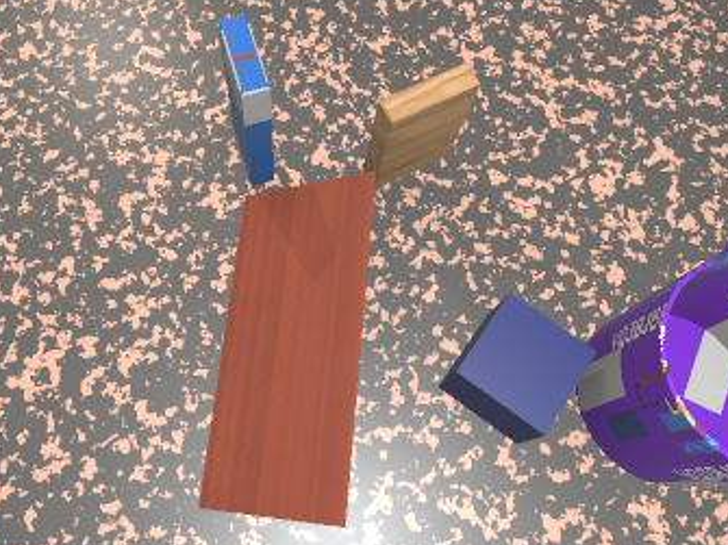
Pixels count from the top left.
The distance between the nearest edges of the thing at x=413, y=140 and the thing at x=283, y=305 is 0.01 metres.
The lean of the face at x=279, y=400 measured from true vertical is 52°.
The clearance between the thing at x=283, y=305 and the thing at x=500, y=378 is 0.04 metres.
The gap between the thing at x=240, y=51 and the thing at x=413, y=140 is 0.04 metres.
